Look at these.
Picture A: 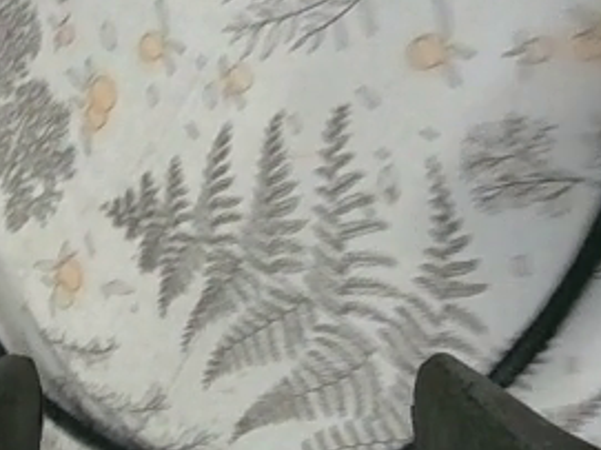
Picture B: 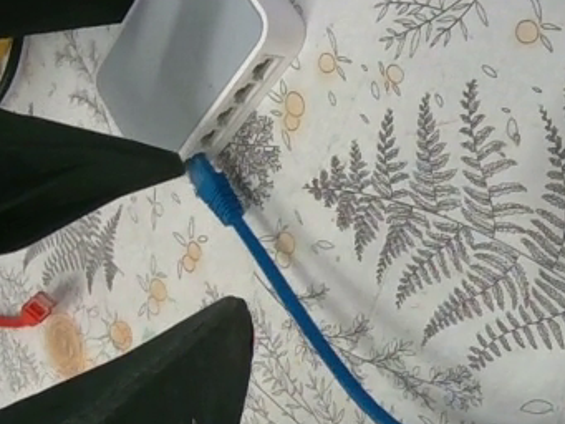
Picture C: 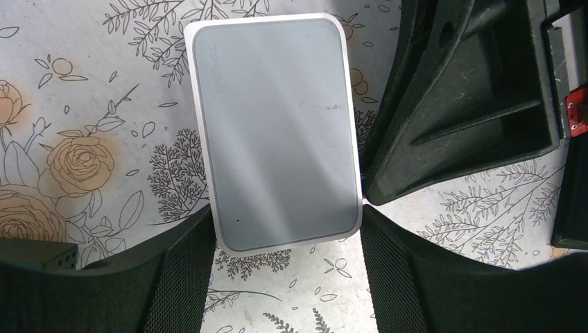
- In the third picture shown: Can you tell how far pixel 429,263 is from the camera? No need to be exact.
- 0.08 m
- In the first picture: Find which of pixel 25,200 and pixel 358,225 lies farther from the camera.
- pixel 25,200
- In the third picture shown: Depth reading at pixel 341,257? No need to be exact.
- 0.17 m
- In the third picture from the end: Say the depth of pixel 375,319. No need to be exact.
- 0.25 m
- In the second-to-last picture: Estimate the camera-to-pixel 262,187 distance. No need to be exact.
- 0.33 m
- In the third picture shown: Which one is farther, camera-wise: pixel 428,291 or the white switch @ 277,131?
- the white switch @ 277,131
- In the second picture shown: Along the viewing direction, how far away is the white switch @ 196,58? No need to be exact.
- 0.31 m
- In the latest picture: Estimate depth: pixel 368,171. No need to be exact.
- 0.14 m
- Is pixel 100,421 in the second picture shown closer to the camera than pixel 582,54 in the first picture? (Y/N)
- Y
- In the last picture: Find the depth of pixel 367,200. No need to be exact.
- 0.15 m
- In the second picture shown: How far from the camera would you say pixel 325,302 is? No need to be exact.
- 0.31 m
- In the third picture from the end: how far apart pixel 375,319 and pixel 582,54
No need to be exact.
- 0.08 m
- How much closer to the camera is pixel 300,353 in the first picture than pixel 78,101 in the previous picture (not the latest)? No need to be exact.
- 0.15 m
